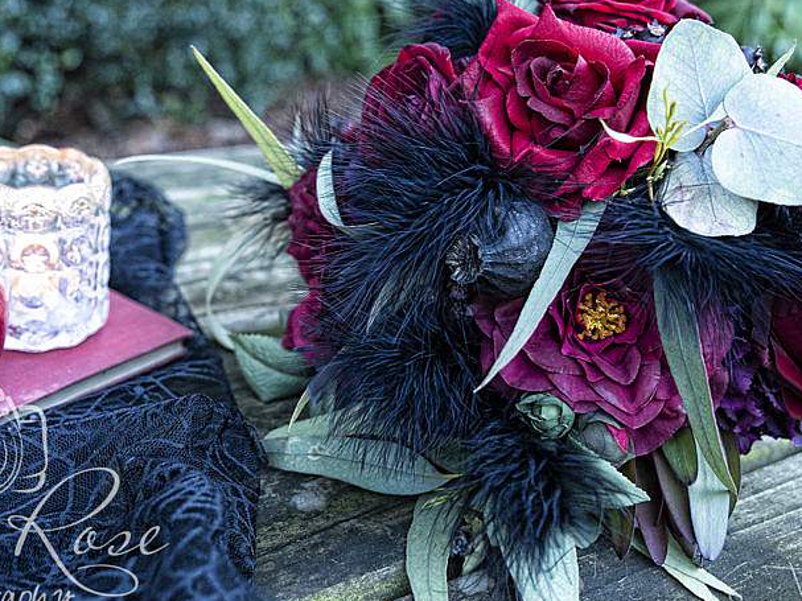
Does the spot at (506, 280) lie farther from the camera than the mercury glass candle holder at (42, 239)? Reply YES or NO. NO
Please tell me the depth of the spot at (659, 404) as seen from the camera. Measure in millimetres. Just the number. 552
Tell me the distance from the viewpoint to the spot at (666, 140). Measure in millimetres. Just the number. 540
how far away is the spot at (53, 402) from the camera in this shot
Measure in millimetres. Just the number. 639
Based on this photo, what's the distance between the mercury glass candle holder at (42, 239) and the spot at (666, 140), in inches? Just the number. 12.2
